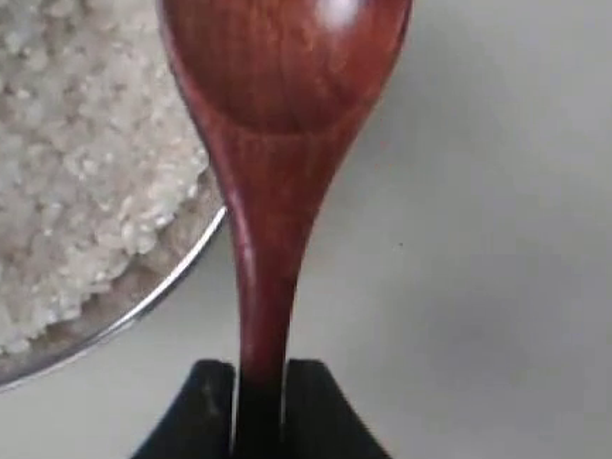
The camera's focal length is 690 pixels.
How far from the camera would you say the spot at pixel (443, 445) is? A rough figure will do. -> 34 centimeters
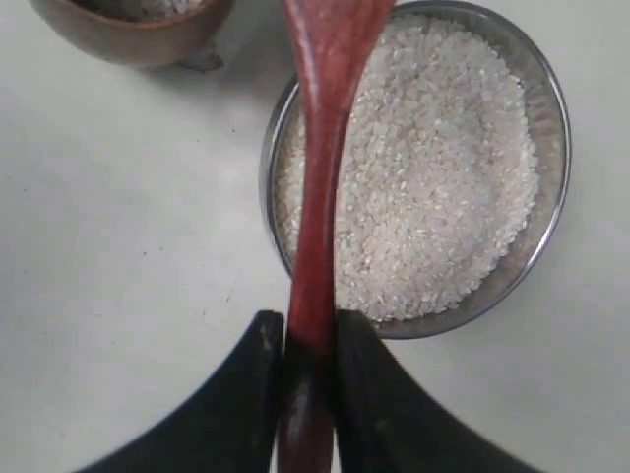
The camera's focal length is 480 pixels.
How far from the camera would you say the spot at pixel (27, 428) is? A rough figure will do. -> 24 centimeters
